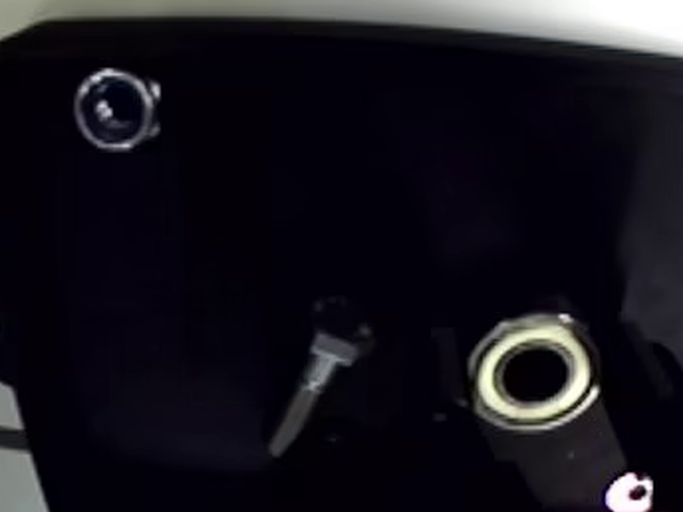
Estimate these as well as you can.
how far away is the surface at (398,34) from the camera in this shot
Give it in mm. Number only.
146
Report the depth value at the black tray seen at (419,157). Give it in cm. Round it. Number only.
16
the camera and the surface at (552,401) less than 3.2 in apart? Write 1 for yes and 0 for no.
0
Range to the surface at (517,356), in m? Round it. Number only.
0.18
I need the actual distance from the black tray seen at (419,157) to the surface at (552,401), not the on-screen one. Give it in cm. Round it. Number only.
7
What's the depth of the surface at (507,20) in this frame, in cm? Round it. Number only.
15
